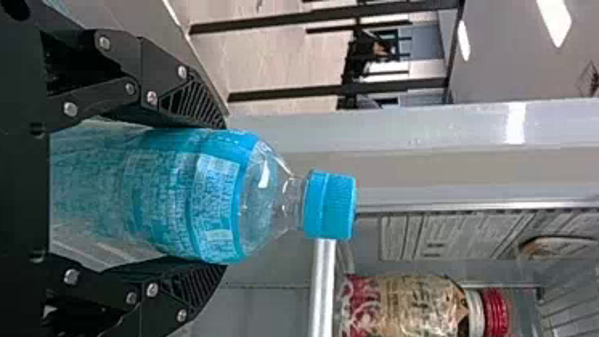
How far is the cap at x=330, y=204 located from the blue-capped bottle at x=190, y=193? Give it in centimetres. Measured point to point, the cap at x=330, y=204 and the blue-capped bottle at x=190, y=193 are 5.9 cm apart.
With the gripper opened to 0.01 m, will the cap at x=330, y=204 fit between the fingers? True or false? false
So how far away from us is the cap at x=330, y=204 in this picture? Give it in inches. Seen from the camera, the cap at x=330, y=204 lies at a depth of 6.3 in.
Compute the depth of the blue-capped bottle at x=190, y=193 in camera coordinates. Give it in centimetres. The estimated depth of the blue-capped bottle at x=190, y=193 from the camera is 14.0 cm.
